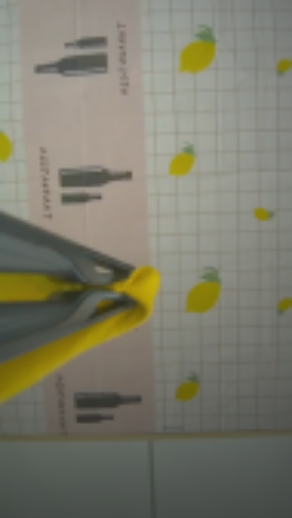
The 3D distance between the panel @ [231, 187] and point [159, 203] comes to 0.178 m.
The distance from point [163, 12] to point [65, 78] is 0.278 m.
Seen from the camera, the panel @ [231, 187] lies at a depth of 0.687 m.
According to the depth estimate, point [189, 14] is 0.668 m from the camera.
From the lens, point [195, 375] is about 0.714 m away.
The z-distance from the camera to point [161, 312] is 0.709 m.
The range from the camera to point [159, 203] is 0.694 m.
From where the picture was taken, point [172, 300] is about 0.706 m away.
